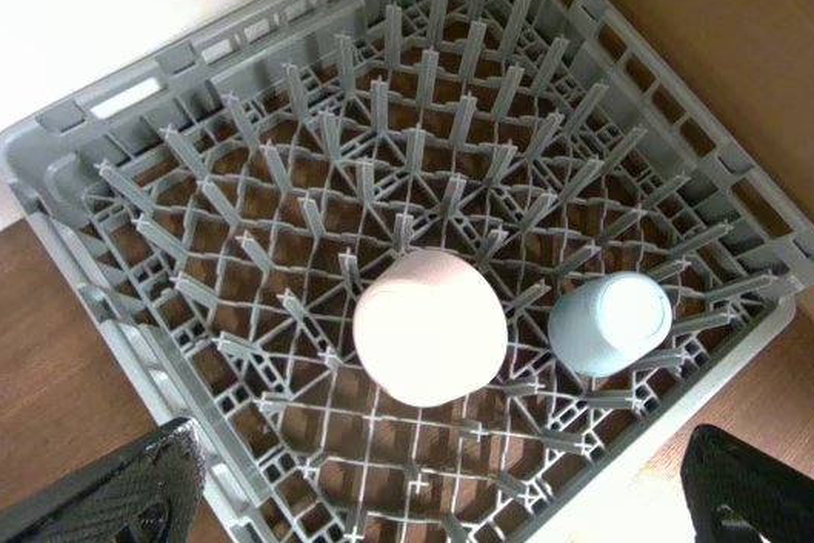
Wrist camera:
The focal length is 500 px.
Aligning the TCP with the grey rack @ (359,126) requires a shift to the left.
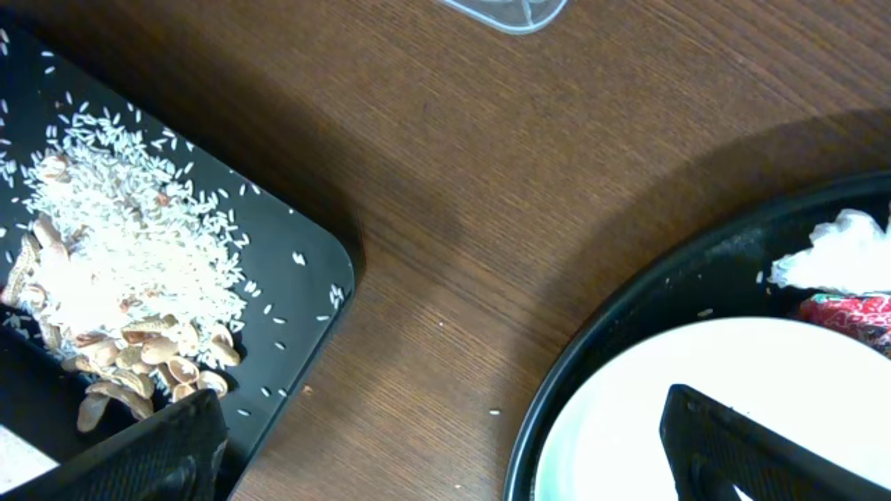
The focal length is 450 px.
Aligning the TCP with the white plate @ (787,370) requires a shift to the right.
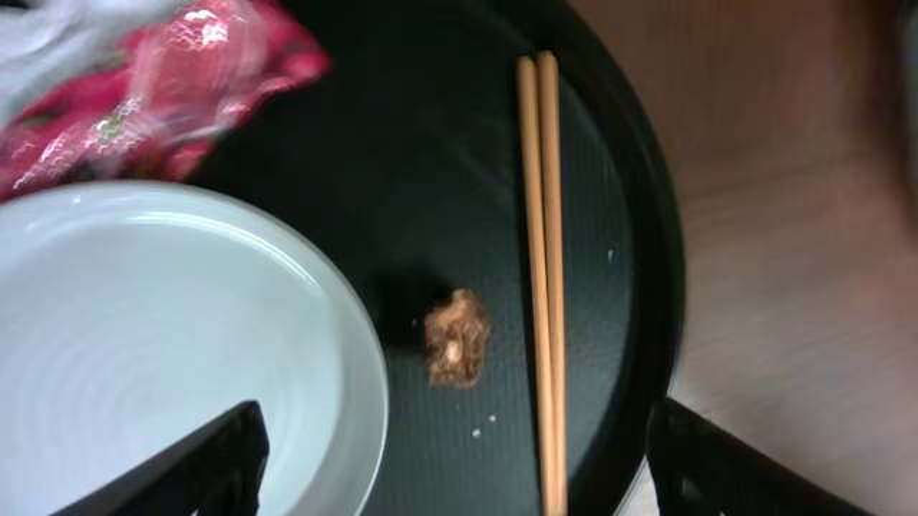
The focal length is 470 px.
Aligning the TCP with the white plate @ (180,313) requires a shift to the left.
